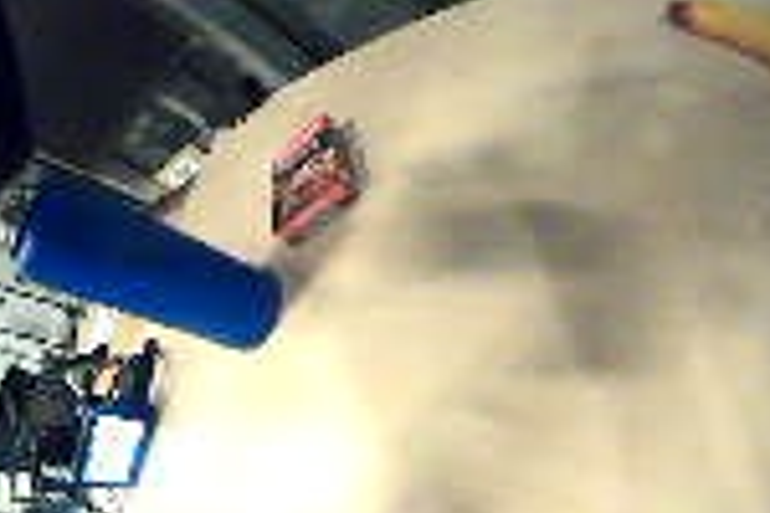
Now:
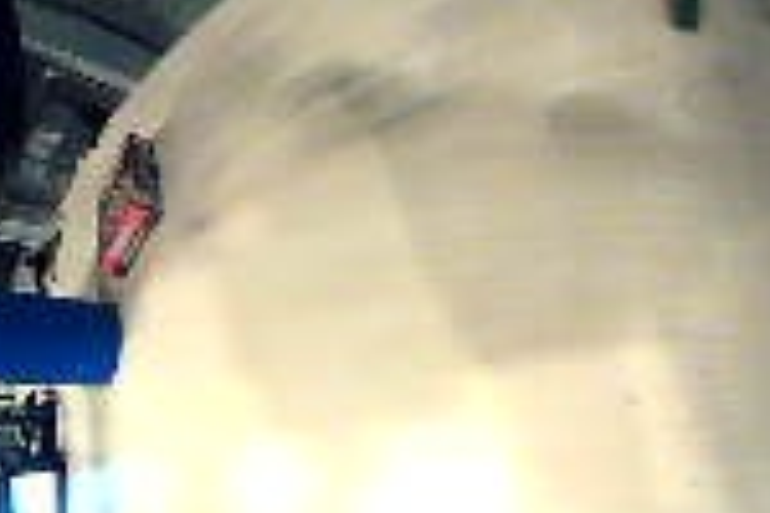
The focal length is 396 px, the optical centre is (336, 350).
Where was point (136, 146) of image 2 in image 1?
[336, 128]
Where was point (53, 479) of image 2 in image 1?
[140, 429]
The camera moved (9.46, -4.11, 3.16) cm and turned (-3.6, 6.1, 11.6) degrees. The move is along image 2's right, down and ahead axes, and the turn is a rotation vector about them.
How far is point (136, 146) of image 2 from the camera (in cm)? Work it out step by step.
Same point in image 1: (336, 128)
Lens distortion: too large to triangulate
Depth ≈ 30.5 cm
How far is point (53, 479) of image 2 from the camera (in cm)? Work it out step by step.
Same point in image 1: (140, 429)
Lens distortion: too large to triangulate
Depth ≈ 43.9 cm
